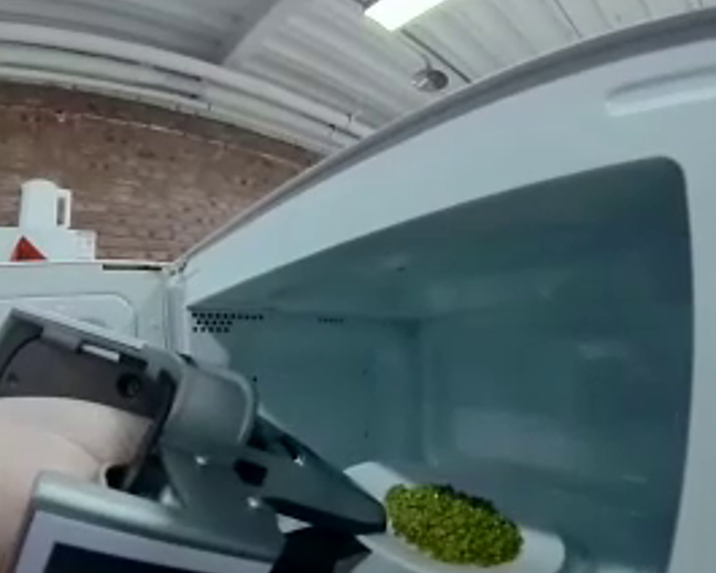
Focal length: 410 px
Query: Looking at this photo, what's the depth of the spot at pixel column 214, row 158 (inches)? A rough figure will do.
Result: About 94 inches.
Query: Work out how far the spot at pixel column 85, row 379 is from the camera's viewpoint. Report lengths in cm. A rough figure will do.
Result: About 12 centimetres.
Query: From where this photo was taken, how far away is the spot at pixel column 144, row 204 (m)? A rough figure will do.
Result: About 2.07 metres.
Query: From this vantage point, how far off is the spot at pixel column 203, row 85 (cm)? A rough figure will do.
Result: About 210 centimetres.
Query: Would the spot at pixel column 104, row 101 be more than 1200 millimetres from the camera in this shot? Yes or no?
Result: Yes.
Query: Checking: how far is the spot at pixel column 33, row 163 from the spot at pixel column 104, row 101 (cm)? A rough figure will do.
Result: About 50 centimetres.
